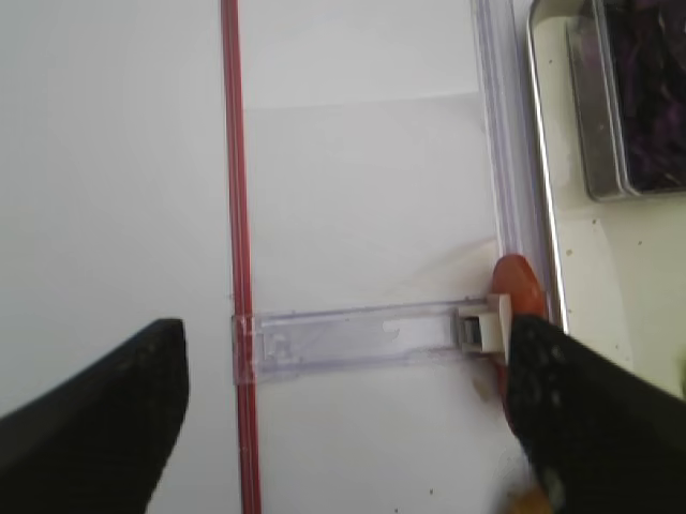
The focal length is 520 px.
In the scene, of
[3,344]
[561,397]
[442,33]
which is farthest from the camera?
[442,33]

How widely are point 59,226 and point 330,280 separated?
165mm

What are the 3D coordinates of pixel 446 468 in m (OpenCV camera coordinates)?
(0.060, 0.138, 0.309)

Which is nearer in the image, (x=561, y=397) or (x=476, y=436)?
(x=561, y=397)

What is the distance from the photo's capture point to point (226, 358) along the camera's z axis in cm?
31.1

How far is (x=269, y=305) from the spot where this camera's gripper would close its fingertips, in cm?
20.0

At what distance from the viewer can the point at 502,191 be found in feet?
1.080

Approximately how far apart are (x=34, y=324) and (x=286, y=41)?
229mm

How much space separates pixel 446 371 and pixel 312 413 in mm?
84

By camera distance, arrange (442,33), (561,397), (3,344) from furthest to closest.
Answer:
(442,33), (3,344), (561,397)

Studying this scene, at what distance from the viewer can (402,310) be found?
1.045 ft

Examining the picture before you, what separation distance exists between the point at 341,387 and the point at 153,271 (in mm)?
131

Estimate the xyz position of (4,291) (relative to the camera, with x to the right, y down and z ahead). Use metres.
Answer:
(-0.198, 0.035, 0.310)

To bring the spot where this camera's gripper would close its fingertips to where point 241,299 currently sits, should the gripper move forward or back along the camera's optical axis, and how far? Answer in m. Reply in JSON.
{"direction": "forward", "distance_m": 0.193}

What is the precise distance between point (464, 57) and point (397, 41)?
1.76 inches

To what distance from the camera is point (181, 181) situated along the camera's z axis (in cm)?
32.2

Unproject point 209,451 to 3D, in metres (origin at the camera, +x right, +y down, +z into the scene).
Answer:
(-0.077, 0.126, 0.304)

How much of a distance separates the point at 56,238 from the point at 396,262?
20.4cm

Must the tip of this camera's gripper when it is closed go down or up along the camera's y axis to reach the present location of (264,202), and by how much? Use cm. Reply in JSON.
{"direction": "up", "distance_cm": 4.6}

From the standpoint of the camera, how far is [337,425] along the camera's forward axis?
1.014 ft

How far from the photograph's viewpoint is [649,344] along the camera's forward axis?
1.047ft

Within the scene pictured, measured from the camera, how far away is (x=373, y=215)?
324mm

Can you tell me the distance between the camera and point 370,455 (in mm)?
308

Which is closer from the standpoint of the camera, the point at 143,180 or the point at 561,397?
the point at 561,397

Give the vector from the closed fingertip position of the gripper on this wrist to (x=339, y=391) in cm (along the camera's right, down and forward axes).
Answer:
(-0.4, 6.6, 19.0)

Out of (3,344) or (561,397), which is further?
(3,344)

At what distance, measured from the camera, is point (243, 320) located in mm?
313
